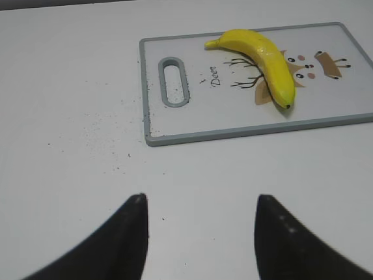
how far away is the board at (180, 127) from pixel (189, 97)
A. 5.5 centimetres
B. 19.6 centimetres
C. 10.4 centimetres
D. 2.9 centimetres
A
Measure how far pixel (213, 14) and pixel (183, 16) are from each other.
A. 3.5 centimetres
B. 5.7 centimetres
B
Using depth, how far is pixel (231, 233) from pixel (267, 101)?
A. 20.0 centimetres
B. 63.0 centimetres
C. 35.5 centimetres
A
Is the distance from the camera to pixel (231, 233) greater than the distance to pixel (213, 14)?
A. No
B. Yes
A
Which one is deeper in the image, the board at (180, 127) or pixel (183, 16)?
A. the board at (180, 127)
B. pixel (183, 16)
B
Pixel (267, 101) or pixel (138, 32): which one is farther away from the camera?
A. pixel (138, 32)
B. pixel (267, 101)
A
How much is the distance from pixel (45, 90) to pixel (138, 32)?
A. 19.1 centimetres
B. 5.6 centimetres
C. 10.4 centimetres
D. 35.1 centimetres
A
